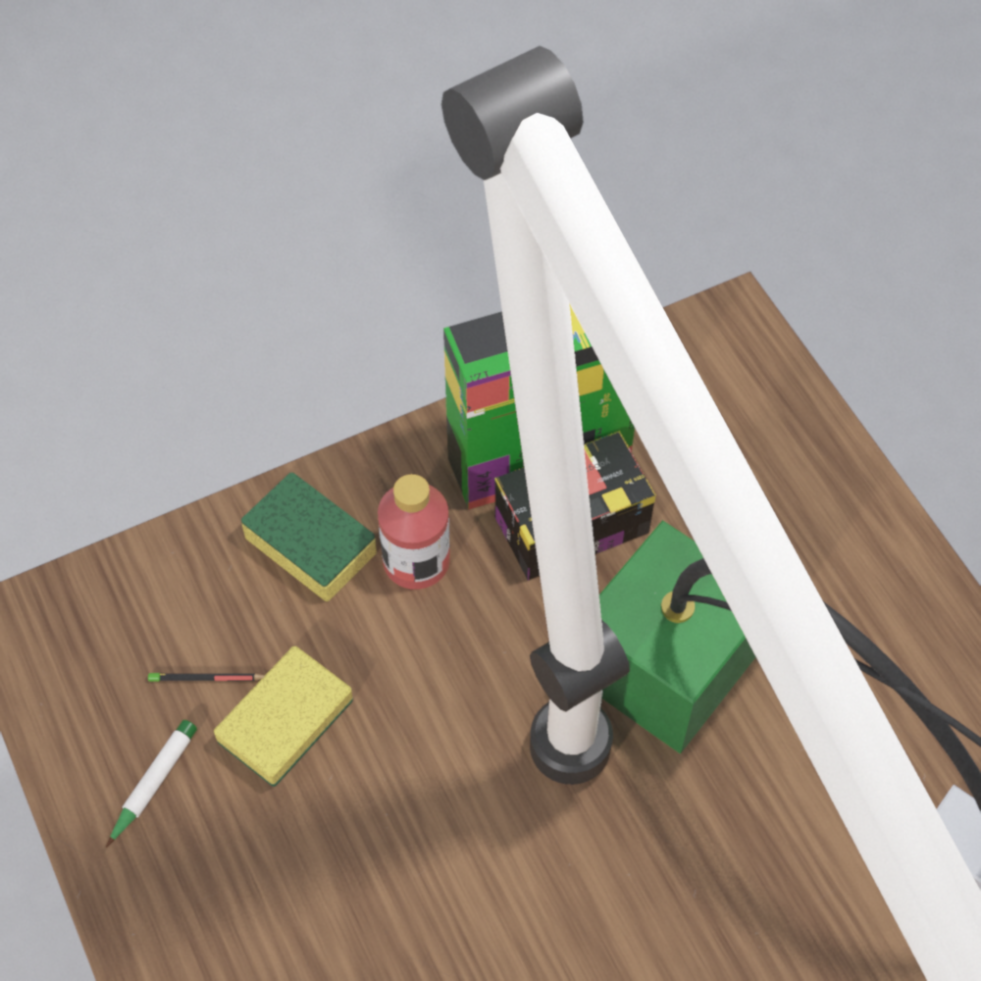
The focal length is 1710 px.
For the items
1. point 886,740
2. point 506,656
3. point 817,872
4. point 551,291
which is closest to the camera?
point 886,740

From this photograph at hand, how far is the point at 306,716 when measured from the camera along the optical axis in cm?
145.2

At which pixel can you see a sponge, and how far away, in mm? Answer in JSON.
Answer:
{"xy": [309, 536], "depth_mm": 1532}

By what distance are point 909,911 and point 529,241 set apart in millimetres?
418

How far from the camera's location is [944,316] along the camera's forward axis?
2.653 meters

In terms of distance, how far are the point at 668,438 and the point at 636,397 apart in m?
0.028

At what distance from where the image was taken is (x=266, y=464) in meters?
2.512

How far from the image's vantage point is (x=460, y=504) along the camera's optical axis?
1589 mm

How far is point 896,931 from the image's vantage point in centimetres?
138.5

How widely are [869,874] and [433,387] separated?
52.19 inches

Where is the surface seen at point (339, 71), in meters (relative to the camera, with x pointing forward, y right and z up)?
(2.915, -0.257, 0.715)

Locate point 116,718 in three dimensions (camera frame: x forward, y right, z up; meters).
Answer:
(1.478, -0.324, -0.197)

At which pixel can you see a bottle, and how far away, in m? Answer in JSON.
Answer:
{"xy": [414, 533], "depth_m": 1.465}

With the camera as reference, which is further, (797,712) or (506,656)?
(506,656)

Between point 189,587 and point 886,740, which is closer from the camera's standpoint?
point 886,740

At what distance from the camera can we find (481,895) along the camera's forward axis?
139.9cm

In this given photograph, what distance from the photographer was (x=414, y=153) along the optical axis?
282.1 cm

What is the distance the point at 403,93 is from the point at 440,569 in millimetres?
1549

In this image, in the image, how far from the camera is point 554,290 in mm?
1004
